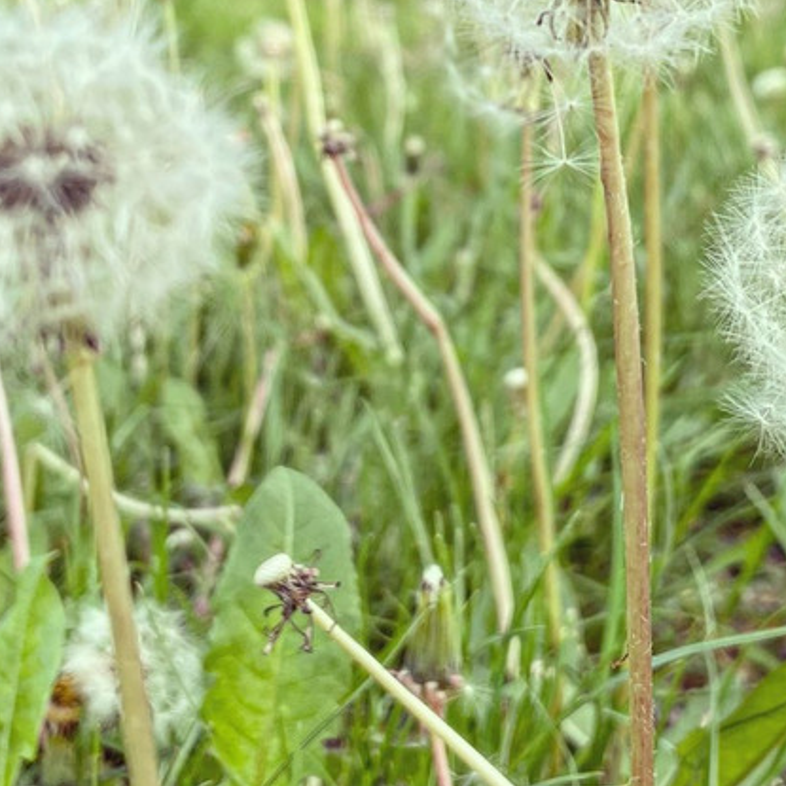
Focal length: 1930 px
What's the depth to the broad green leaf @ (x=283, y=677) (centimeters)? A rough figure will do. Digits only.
31
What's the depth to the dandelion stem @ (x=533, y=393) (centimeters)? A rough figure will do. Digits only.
33
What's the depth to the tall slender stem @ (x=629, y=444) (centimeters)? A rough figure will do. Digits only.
24
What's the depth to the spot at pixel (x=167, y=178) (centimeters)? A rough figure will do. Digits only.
25
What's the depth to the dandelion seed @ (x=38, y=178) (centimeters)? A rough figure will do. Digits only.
23
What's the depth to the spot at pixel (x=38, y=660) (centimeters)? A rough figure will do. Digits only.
30
